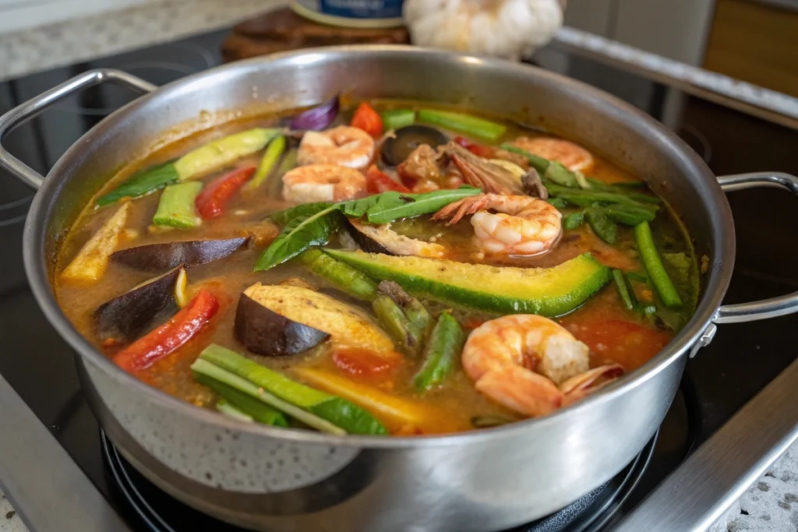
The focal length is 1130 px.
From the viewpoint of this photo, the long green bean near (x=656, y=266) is 44.9 cm away.
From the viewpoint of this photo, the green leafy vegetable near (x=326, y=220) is 46.3 cm away.
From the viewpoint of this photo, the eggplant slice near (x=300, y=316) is 40.8 cm away.
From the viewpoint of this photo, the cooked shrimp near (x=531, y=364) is 39.0 cm away.
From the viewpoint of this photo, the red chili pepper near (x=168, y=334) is 40.8 cm away.
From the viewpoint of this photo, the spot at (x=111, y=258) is 45.0 cm away.
